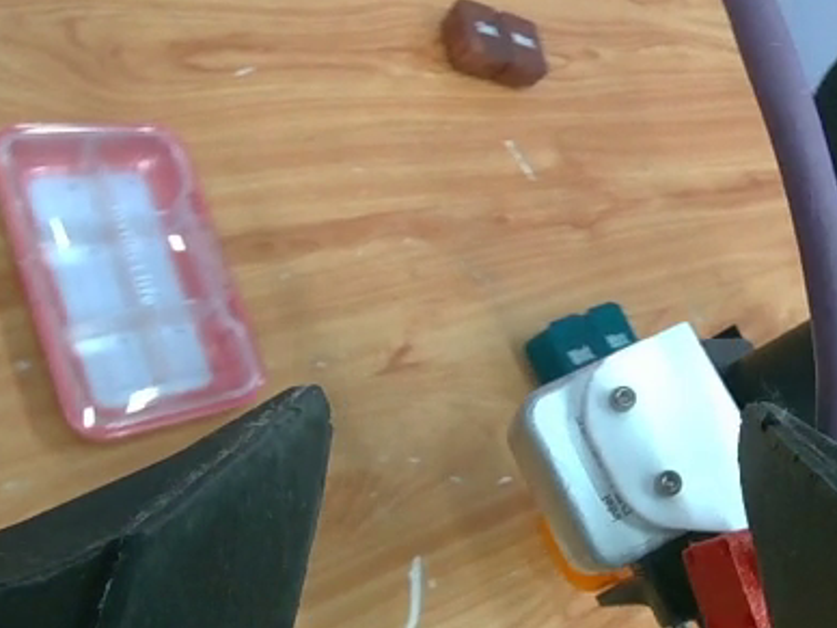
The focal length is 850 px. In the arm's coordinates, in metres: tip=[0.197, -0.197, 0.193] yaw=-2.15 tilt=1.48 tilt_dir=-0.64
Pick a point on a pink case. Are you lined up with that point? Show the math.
Pink case: pixel (134, 303)
Spot straight below the gripper: (194, 616)
Gap right in the picture ≈ -0.050 m
Gap up in the picture ≈ 0.098 m
Picture right, in the arm's axes = (cos(yaw), sin(yaw)) = (cos(-2.15), sin(-2.15)) = (-0.547, -0.837)
Picture up, in the arm's axes = (-sin(yaw), cos(yaw)) = (0.837, -0.547)
Move = gap right · picture right + gap up · picture up = -0.050 · (-0.547, -0.837) + 0.098 · (0.837, -0.547) = (0.109, -0.012) m
New position = tip + move = (0.197, -0.197) + (0.109, -0.012) = (0.306, -0.209) m
Length of the move = √(0.109² + (-0.012)²) = 0.110 m
Lined up (within 0.02 m)? 0.110 ≥ 0.02, so no
